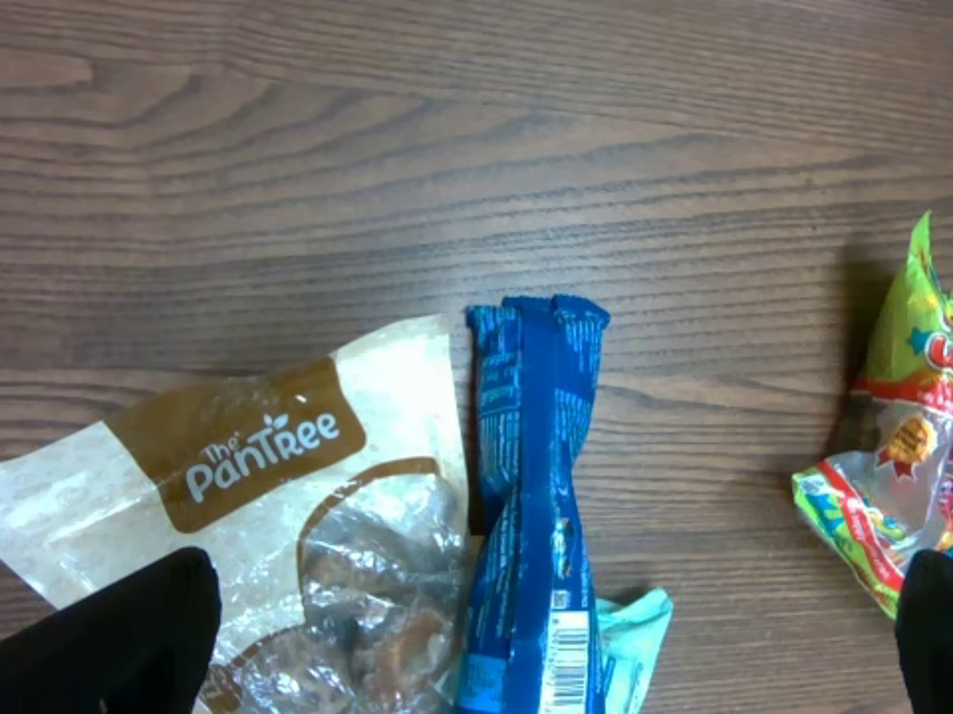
the beige snack pouch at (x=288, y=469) horizontal offset from tool tip ... 9.2 centimeters to the left
gripper lateral delta to the shiny blue foil packet ... 0.6 centimeters to the left
TCP approach distance the beige snack pouch ... 11.6 centimeters
